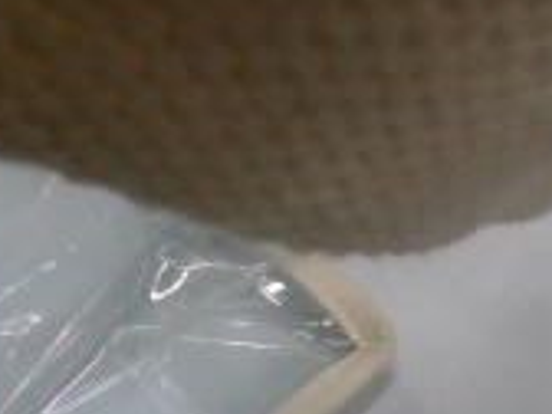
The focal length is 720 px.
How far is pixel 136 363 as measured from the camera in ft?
0.538

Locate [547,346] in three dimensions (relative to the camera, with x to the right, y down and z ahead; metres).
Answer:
(0.075, 0.039, 0.201)

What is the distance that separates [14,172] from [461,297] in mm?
134

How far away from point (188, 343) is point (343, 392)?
0.039 m

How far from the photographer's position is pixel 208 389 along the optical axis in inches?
6.41

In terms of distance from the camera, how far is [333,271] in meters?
0.192

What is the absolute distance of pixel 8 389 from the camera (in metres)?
0.153

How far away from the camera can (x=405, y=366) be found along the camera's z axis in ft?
0.606

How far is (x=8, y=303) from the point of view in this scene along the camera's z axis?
170 mm

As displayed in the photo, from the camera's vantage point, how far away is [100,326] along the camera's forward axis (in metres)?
0.169

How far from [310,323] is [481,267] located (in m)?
0.067

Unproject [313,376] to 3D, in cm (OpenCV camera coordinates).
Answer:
(0.9, 4.1, 16.9)

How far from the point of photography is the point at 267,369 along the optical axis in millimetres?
169

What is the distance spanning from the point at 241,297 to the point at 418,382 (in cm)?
5.0
